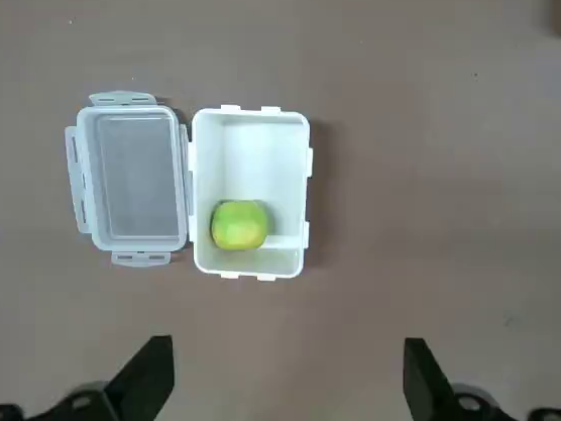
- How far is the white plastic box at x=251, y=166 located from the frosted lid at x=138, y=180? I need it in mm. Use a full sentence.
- A straight line from the white plastic box at x=251, y=166 to the frosted lid at x=138, y=180 would be 183 mm long.
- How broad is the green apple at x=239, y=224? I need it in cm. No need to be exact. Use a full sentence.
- The green apple at x=239, y=224 is roughly 8 cm across.
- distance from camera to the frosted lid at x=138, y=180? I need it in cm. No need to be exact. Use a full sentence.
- Relative to the camera, the frosted lid at x=138, y=180 sits at a depth of 62 cm.
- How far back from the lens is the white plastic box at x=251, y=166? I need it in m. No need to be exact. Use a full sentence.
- The range from the camera to the white plastic box at x=251, y=166 is 0.60 m.
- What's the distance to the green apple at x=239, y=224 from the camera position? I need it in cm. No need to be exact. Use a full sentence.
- From where the picture was taken, the green apple at x=239, y=224 is about 54 cm away.
